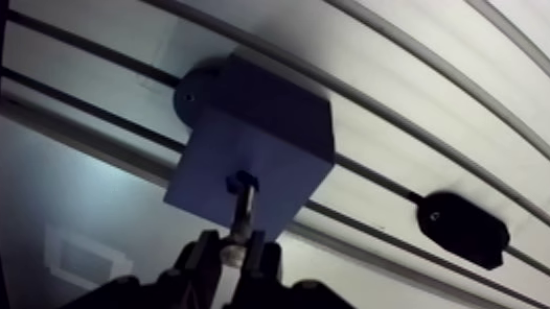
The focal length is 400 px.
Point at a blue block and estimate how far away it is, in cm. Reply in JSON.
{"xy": [257, 120], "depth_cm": 20.0}
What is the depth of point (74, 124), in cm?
27.1
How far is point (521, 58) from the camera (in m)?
0.23
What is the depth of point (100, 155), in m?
0.28
